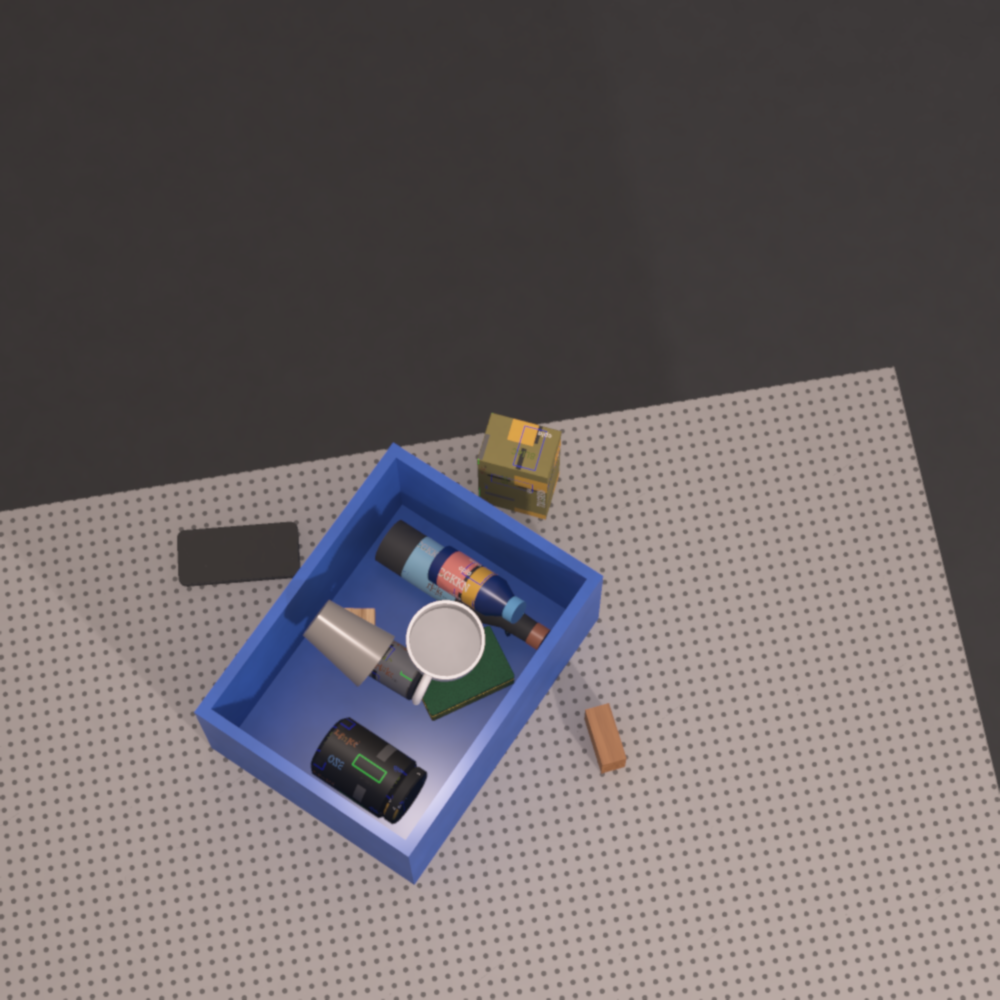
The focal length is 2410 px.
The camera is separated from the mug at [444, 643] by 2.9 metres.
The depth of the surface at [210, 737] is 2.9 metres.
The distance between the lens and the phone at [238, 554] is 3.0 metres.
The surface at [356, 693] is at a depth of 2.9 metres.
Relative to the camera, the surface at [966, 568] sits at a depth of 3.7 metres.
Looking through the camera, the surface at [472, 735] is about 2.9 metres away.
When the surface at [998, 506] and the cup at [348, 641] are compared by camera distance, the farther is the surface at [998, 506].
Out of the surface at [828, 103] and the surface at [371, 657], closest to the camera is the surface at [371, 657].
